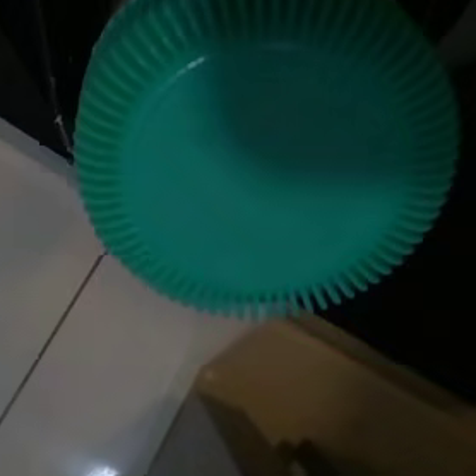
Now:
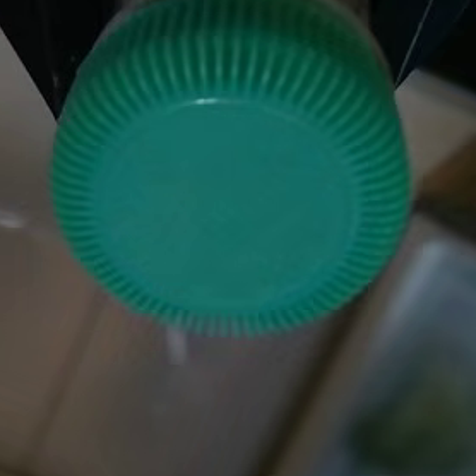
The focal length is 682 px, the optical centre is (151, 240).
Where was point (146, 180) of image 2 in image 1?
moved
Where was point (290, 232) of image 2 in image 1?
moved
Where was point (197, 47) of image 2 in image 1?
moved
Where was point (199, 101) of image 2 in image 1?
moved
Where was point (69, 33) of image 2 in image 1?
on the gripper
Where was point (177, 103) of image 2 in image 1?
moved
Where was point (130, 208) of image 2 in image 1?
moved
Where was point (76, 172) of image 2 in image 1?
moved
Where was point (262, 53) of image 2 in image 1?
moved
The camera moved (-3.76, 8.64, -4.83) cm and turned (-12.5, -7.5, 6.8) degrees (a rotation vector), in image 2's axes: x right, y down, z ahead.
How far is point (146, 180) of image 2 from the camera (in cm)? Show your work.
Match in image 1: it moved, so can't triangulate
Depth ≈ 6.3 cm
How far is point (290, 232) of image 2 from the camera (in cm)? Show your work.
Match in image 1: it moved, so can't triangulate
Depth ≈ 6.4 cm
